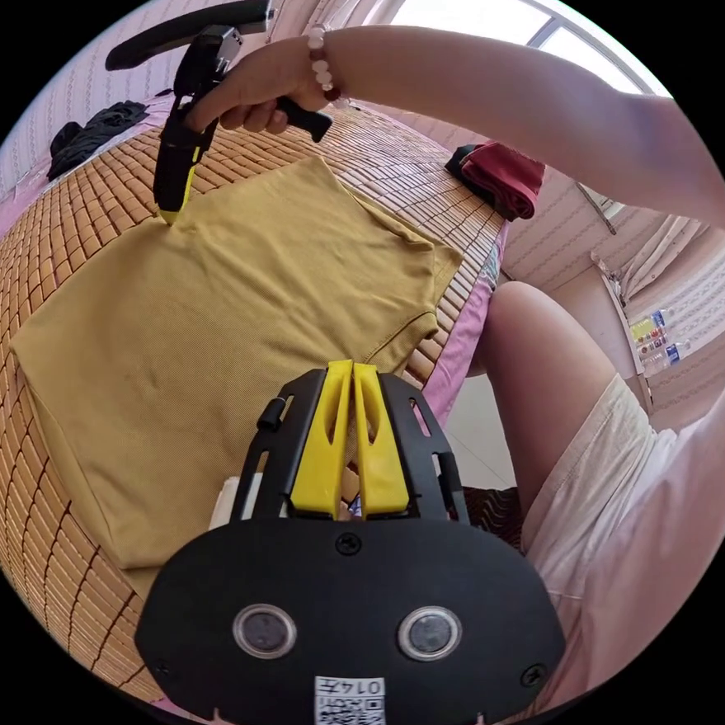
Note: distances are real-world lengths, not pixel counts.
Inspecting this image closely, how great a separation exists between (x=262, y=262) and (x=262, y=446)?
6.21 inches

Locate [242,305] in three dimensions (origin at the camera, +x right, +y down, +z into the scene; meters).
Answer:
(-0.087, -0.041, 0.153)

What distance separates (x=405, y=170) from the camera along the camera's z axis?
0.38m

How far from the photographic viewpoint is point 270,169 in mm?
234

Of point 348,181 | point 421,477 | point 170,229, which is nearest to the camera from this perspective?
point 421,477

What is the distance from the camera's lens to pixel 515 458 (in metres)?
0.24

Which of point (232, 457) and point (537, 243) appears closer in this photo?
point (232, 457)

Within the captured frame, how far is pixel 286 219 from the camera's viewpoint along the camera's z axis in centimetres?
20.3

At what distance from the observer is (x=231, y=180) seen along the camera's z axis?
20.5 cm

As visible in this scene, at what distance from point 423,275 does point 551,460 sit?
0.785 ft

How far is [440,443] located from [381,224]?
0.851ft

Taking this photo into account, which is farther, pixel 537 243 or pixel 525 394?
pixel 537 243

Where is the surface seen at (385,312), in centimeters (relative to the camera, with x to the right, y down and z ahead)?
(2.0, -4.4, 19.9)

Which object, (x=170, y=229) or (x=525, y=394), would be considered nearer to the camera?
(x=170, y=229)

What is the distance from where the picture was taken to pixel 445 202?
37.4 cm

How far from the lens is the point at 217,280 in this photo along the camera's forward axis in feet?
0.50

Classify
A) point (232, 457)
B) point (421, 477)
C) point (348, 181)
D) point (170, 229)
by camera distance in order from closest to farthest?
point (421, 477)
point (232, 457)
point (170, 229)
point (348, 181)

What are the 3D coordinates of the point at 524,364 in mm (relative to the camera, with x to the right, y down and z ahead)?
(198, 2, 243)

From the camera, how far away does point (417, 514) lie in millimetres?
58

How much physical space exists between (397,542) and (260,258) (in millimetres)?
206

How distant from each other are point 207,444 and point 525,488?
1.008 ft

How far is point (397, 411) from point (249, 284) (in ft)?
0.48

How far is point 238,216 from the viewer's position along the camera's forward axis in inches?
7.24
